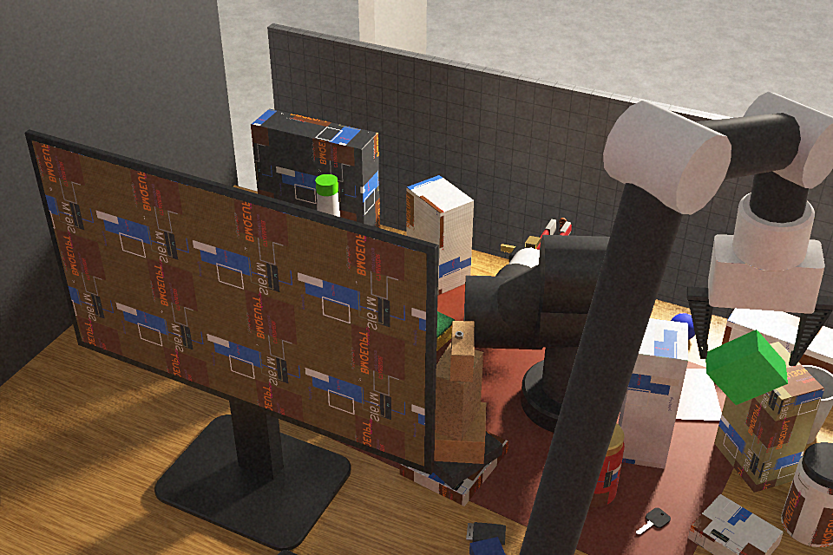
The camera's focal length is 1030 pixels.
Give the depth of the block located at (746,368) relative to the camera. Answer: Close to 40.1 inches.
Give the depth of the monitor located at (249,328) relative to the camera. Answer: Close to 46.8 inches.
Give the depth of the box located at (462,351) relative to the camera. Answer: Close to 48.6 inches.
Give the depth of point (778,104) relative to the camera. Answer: Close to 33.7 inches.
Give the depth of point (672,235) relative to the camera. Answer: Close to 29.7 inches.
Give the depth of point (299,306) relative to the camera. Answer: Close to 44.5 inches.
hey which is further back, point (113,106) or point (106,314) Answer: The farther one is point (113,106).
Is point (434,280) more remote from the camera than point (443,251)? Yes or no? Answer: No.
